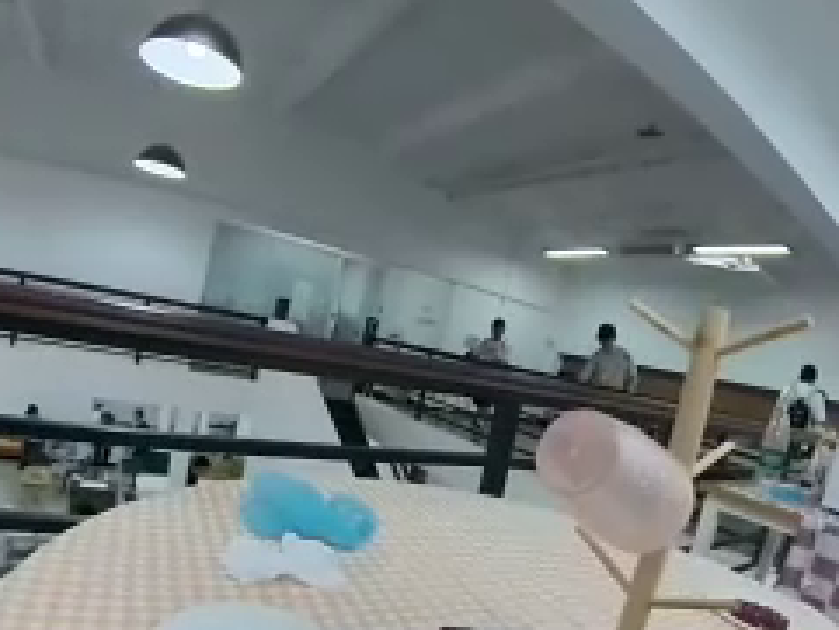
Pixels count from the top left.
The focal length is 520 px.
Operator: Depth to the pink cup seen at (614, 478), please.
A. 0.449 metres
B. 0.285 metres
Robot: B. 0.285 metres
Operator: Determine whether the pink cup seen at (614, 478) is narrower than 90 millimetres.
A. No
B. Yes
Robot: B. Yes
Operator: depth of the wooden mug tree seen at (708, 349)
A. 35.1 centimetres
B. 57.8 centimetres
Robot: A. 35.1 centimetres
